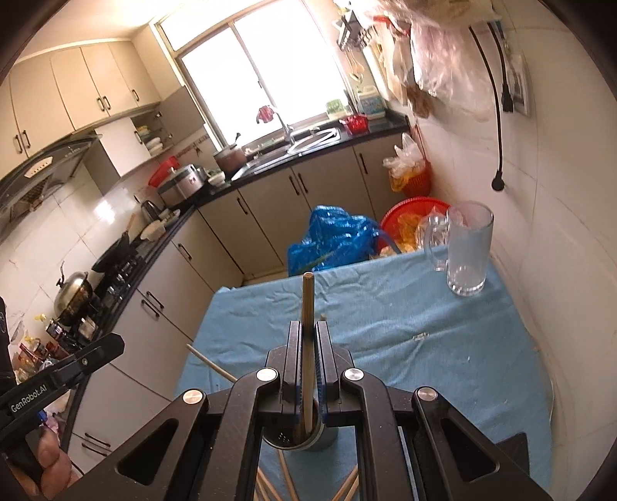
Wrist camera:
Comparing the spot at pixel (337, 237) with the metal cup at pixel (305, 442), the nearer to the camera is the metal cup at pixel (305, 442).
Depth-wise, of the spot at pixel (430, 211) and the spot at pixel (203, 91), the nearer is the spot at pixel (430, 211).
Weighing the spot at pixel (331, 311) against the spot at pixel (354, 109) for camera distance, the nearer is the spot at pixel (331, 311).
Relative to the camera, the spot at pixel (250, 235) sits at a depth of 1.62 meters.
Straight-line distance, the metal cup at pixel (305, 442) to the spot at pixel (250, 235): 1.51 meters.
